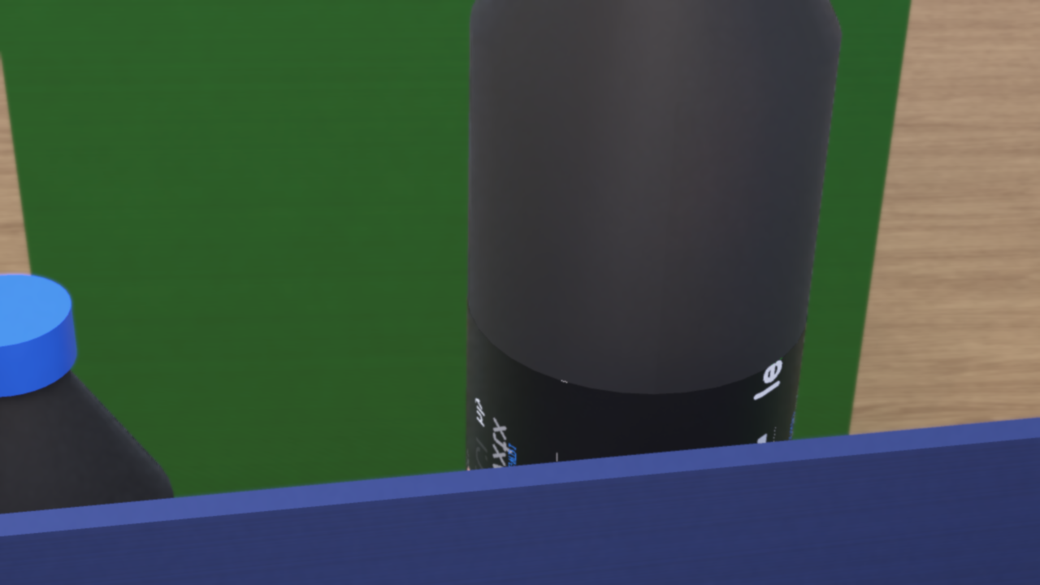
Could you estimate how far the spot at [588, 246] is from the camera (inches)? 17
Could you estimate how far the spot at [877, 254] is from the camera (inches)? 92
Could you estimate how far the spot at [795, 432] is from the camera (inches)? 70
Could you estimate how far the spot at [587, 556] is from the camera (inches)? 16
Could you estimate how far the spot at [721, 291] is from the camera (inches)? 17
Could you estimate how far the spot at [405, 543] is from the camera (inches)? 15
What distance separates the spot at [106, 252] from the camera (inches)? 64
